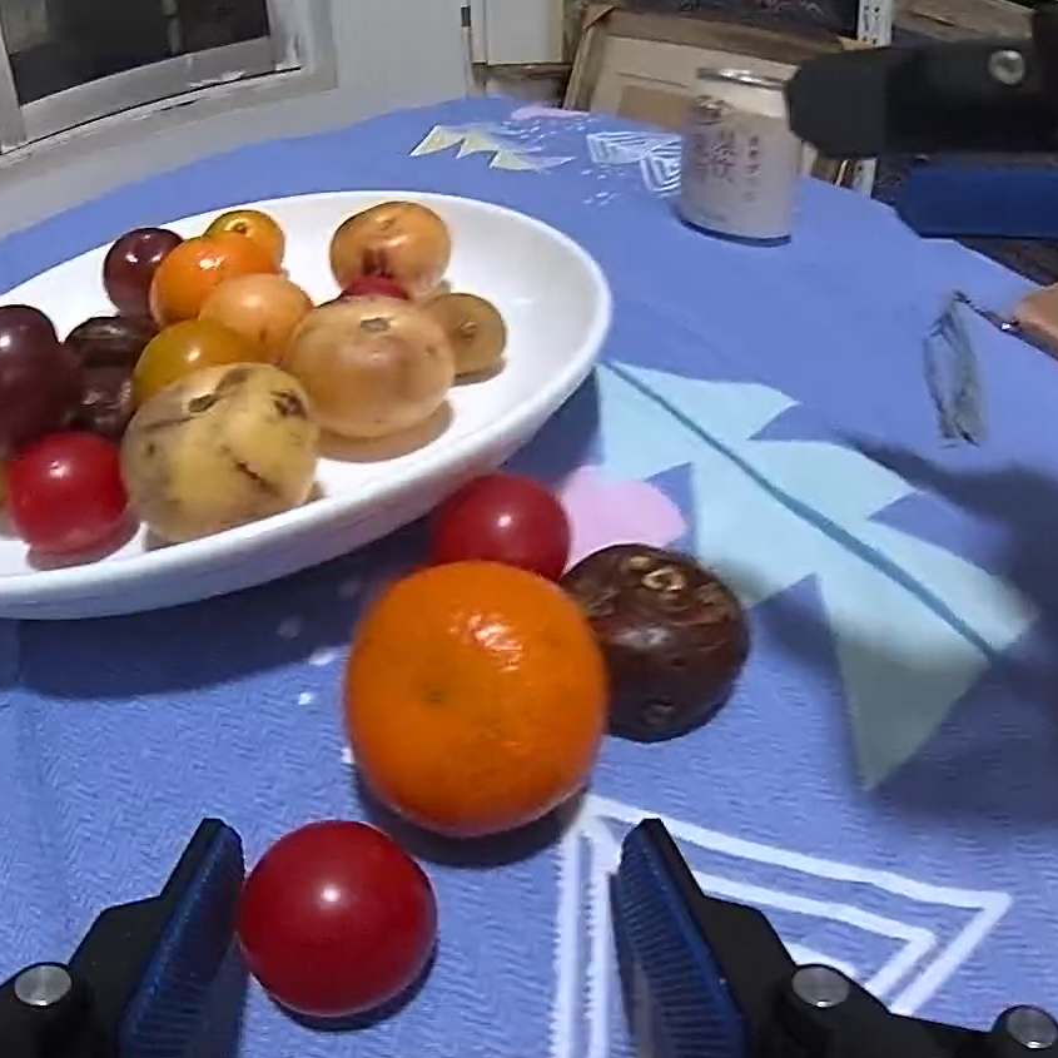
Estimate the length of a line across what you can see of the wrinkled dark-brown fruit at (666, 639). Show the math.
Real size ≈ 3.9 cm
Opposite edges: (635, 544), (694, 726)
Size in the image = sqrt((694 - 635)^2 + (726 - 544)^2) = 191 px
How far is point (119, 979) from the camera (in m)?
0.074
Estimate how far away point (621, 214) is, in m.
0.363
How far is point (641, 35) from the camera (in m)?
1.080
